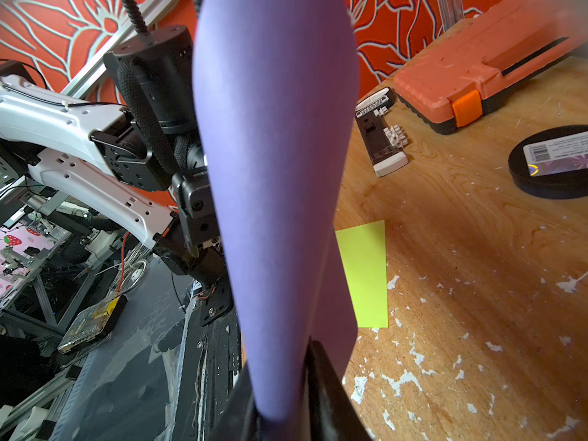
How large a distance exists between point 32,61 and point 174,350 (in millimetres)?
648

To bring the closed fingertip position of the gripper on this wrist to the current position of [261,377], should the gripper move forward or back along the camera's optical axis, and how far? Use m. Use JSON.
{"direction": "back", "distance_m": 0.036}

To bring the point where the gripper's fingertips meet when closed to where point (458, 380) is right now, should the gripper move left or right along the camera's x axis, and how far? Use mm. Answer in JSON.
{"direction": "right", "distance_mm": 140}

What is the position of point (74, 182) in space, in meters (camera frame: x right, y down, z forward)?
(-0.313, -0.050, 0.338)

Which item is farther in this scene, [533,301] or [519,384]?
[533,301]

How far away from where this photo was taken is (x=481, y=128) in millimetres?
369

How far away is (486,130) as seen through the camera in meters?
0.363

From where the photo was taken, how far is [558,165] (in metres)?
0.255

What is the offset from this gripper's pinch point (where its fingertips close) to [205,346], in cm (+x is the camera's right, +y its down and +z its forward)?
(-14.5, 14.6, 31.2)

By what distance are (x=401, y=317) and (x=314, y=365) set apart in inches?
9.19

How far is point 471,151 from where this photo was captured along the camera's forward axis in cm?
35.4

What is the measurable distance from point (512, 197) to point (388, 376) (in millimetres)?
228

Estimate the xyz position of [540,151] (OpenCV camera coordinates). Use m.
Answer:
(0.265, -0.070, 0.274)

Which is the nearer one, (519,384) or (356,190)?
(519,384)

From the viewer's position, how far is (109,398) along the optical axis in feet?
1.528

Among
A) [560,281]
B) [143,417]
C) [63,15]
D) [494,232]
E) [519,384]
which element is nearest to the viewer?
[519,384]

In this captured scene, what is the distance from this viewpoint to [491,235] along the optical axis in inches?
10.65

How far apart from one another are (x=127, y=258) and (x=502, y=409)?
1.073 meters

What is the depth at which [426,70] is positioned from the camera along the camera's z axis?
44.4 centimetres

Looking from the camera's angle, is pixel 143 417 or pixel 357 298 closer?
pixel 357 298

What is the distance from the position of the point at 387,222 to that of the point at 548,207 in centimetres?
16.0

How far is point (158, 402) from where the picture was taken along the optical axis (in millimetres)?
388

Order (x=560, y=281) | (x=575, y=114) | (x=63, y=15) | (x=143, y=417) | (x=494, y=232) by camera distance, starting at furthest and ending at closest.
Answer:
(x=63, y=15) → (x=143, y=417) → (x=575, y=114) → (x=494, y=232) → (x=560, y=281)

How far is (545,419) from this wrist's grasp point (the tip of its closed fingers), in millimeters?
209

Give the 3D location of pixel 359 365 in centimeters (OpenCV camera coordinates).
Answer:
(6.7, 14.0, 26.3)

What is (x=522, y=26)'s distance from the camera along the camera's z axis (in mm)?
367

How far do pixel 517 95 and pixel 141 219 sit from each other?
1.938 feet
